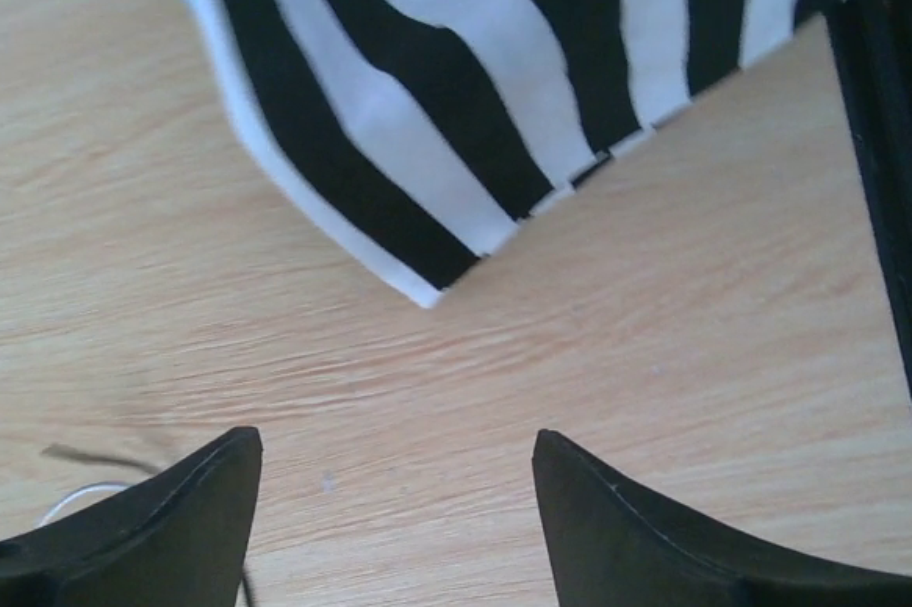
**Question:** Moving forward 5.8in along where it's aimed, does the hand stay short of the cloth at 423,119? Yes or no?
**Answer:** no

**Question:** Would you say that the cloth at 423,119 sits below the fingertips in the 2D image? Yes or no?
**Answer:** no

